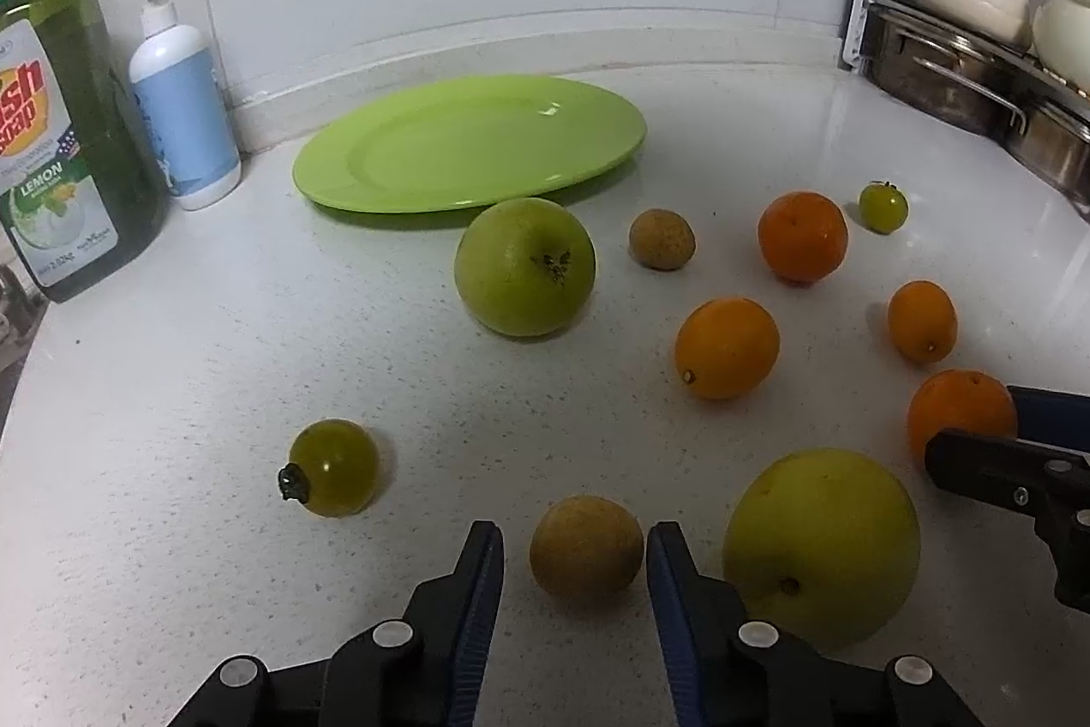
Input: From the camera's view, which side of the yellow-green apple at (821, 545) should you push, left or right, to slide it toward the green apple at (526, 267)?
Output: right
Input: On the horizontal interval spanning the centers of the yellow-green apple at (821, 545) and the pump bottle at (181, 104), which end, left or right, is the pump bottle at (181, 104) at?
Output: left
Input: Mirror the photo across its vertical centre line. From the green apple at (526, 267), which way is the pump bottle at (181, 104) now, right or left?
Output: right
Input: Would the yellow-green apple at (821, 545) need a longer hook than the green apple at (526, 267) to pull it in to the camera?
Output: no
